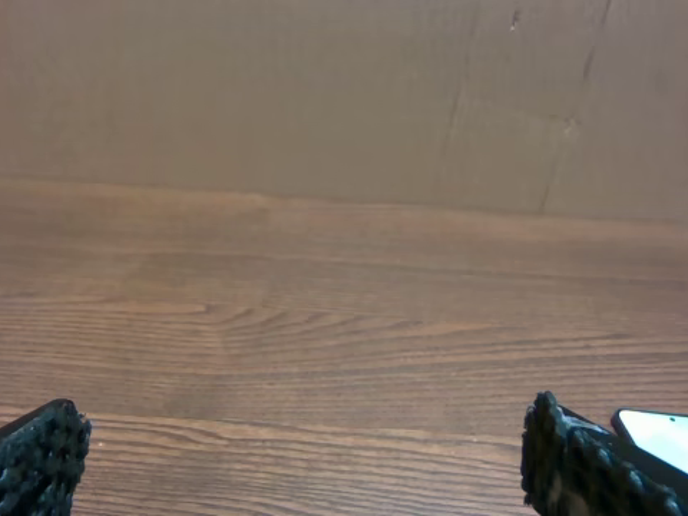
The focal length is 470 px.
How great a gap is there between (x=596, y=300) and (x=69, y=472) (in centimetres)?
48.6

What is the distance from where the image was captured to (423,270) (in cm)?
48.6

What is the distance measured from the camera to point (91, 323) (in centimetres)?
35.9

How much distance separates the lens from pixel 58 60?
52.7 centimetres

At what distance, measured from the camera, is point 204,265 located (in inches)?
17.75

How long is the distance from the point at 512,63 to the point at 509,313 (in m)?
0.305

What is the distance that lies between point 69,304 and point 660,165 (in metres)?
0.701

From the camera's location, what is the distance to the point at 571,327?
1.393ft

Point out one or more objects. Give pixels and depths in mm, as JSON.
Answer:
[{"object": "brown cardboard wall", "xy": [281, 86], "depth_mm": 555}]

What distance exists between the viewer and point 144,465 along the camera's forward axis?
260 mm

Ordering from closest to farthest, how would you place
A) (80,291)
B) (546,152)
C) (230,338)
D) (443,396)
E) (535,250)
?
(443,396) < (230,338) < (80,291) < (535,250) < (546,152)

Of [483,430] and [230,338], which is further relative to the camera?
[230,338]

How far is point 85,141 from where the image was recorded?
573 millimetres

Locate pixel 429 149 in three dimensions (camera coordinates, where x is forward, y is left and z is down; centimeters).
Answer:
(60.1, -10.7, -13.7)

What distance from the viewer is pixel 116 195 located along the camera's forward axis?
1.867 ft

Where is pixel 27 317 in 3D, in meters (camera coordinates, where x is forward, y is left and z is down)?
(0.355, 0.255, 0.048)

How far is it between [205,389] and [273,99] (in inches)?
14.76

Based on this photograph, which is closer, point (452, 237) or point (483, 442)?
point (483, 442)
